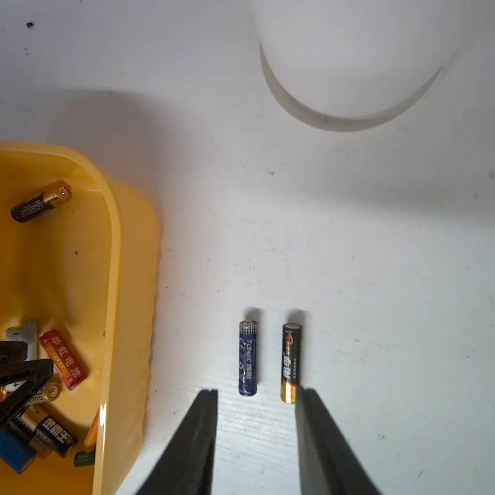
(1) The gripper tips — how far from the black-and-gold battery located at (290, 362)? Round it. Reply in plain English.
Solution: The gap between the jaw tips and the black-and-gold battery located at (290, 362) is about 10 cm.
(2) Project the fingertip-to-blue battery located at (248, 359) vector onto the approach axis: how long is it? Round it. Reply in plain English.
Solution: Looking down the gripper's axis, the fingertips are behind the blue battery located at (248, 359) by 8 cm.
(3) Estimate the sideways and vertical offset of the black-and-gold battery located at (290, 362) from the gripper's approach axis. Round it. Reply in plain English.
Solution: The sideways and vertical offset from the gripper's axis to the black-and-gold battery located at (290, 362) is 3 cm right and 6 cm down.
